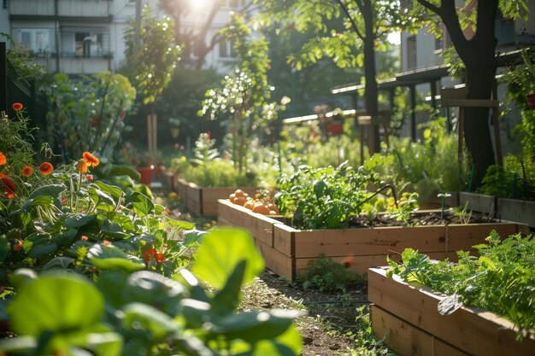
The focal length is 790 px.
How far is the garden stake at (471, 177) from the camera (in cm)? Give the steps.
Opposite edges: (473, 164), (469, 191)
Real size ≈ 30.0 cm
Apparent size = sqrt((473 - 469)^2 + (191 - 164)^2) = 27 px
Distance = focal length * real size / apparent size = 790 * 30.0 / 27 = 877.8 cm
